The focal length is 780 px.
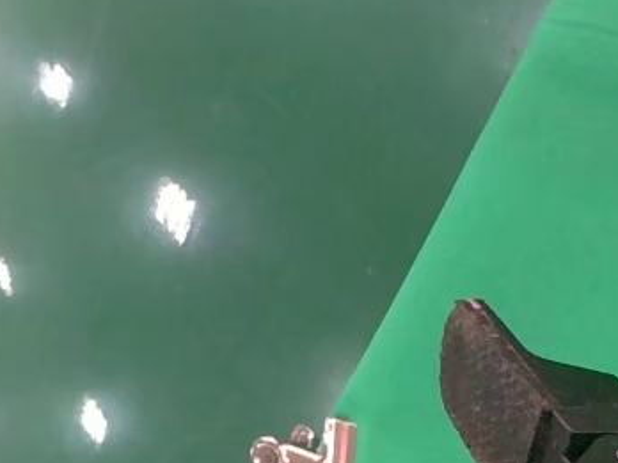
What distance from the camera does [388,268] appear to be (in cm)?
43.1

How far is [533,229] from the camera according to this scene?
1.207 ft

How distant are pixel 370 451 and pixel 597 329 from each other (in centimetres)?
14.2

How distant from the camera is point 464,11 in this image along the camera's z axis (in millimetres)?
395

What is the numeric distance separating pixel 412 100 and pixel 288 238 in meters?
0.116

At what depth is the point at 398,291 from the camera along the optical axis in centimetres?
41.3

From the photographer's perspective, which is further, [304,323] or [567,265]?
[304,323]

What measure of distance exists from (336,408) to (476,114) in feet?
0.578

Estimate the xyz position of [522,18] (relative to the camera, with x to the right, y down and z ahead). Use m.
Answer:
(0.091, -0.093, 0.375)

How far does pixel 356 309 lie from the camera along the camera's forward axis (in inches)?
17.57

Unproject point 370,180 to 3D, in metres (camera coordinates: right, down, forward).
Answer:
(0.031, -0.027, 0.438)

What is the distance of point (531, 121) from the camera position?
0.366 m

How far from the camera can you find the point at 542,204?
14.38 inches

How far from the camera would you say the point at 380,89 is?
1.412 feet

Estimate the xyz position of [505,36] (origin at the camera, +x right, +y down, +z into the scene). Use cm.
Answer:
(8.5, -8.7, 38.0)

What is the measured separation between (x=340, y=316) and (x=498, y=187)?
0.405 ft

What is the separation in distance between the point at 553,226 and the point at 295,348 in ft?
0.590

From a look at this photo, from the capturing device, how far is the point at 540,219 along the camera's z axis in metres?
0.365

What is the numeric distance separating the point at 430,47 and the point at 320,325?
0.545 feet
